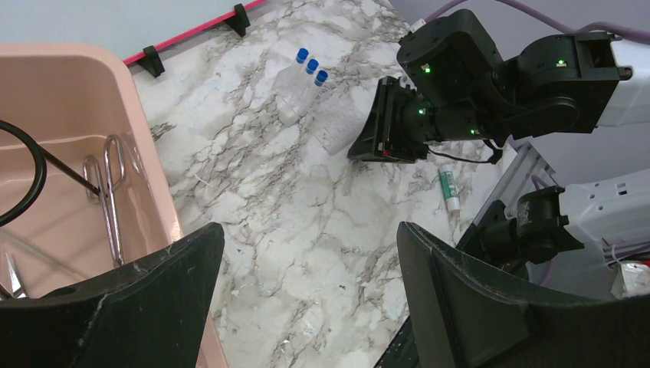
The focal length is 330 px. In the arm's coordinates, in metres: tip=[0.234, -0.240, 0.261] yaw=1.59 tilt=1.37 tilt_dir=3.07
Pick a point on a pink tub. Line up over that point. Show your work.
Pink tub: at (146, 138)
Where the gripper would land: (222, 303)
Error right in the picture: about -0.088 m
Error up in the picture: about 0.087 m
Picture right, in the arm's axes = (cos(yaw), sin(yaw)) = (cos(1.59), sin(1.59)) = (-0.019, 1.000)
Picture up, in the arm's axes = (-sin(yaw), cos(yaw)) = (-1.000, -0.019)
Move = error right * picture right + error up * picture up = -0.088 * (-0.019, 1.000) + 0.087 * (-1.000, -0.019) = (-0.085, -0.090) m
New position = tip + move = (0.234, -0.240) + (-0.085, -0.090) = (0.149, -0.330) m
Length of the move = sqrt((-0.085)^2 + (-0.090)^2) = 0.124 m
Lined up to begin with (within 0.02 m)? 0.124 >= 0.02, so no
